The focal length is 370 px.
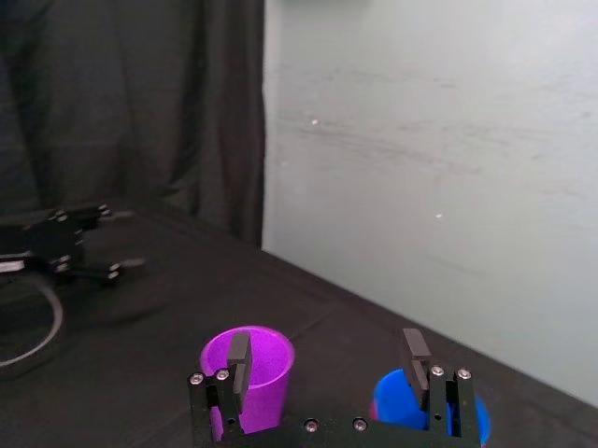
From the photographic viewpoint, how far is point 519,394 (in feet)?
1.161

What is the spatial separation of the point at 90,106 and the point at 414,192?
66.5 cm

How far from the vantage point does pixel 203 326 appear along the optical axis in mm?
422

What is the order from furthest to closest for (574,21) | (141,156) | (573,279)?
(141,156), (573,279), (574,21)

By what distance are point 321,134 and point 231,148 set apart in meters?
0.231

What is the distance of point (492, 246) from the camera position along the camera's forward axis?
2.138ft

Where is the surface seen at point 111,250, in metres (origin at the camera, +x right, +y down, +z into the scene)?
(-0.301, 0.033, 0.577)

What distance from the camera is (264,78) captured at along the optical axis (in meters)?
0.882

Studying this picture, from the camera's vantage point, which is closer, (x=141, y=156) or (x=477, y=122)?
(x=477, y=122)

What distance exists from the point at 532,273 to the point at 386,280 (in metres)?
0.286

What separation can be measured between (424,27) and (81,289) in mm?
681

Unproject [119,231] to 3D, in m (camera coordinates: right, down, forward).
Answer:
(-0.324, 0.004, 0.648)

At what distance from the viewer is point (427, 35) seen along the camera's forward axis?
0.639 meters

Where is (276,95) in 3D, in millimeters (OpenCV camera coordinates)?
(-64, -327, 894)

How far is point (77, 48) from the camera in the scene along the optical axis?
0.684 meters

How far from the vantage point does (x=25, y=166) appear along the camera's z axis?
681mm

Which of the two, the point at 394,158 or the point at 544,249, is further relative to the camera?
the point at 394,158

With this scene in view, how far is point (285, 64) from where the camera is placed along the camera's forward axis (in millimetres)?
852

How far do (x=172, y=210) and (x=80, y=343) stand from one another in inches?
16.35

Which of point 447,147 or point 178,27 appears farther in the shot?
point 178,27

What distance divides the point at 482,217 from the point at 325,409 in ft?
1.568

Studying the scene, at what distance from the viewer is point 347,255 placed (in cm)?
87.2

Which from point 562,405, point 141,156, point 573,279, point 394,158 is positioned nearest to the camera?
point 562,405
